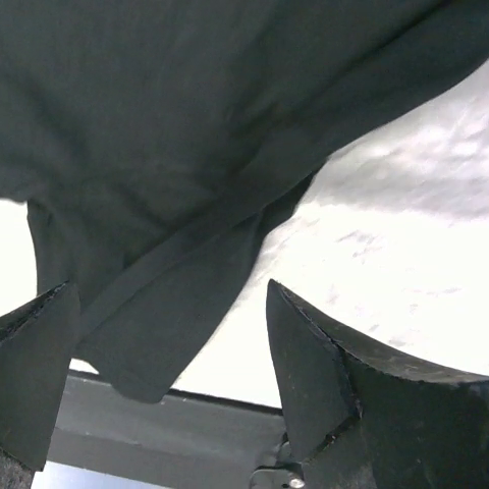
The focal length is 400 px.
Q1. how far do I still have to push forward to be even with the black cloth at pixel (117, 116)
Give it in centimetres.
A1. 9.9cm

Q2. gripper to the black cloth at pixel (117, 116): go left or go right?
A2. Left

